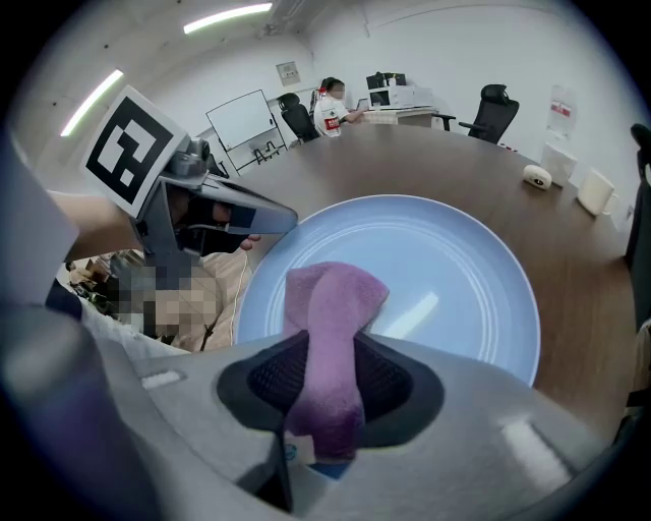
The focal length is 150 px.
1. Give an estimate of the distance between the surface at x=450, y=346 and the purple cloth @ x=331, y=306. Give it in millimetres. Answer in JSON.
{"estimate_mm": 100}
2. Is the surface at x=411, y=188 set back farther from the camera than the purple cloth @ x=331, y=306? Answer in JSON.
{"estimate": true}
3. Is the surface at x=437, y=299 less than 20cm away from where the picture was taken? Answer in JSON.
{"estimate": true}
